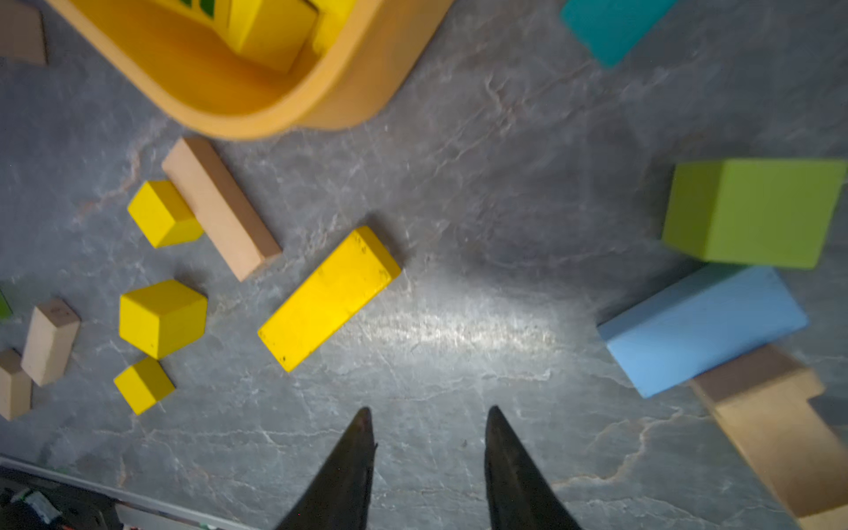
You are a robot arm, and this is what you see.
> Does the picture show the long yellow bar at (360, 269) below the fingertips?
no
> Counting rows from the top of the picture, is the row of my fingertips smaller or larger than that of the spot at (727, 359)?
larger
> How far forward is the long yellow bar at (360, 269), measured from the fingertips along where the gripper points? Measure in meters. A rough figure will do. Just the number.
0.07
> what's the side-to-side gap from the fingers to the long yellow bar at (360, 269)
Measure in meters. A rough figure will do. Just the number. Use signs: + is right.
-0.03
